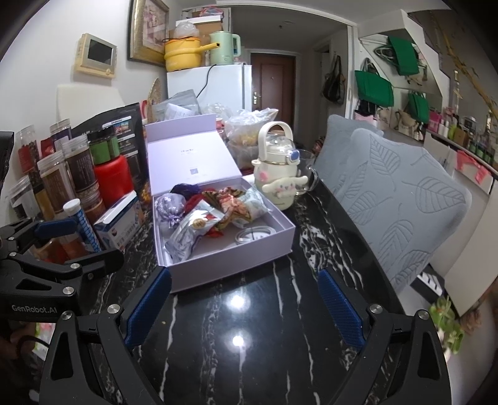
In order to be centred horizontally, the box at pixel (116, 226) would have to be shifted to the right.
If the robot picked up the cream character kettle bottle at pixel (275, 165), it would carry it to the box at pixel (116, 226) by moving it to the left in the frame.
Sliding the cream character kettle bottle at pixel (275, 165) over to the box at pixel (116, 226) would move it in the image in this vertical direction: down.
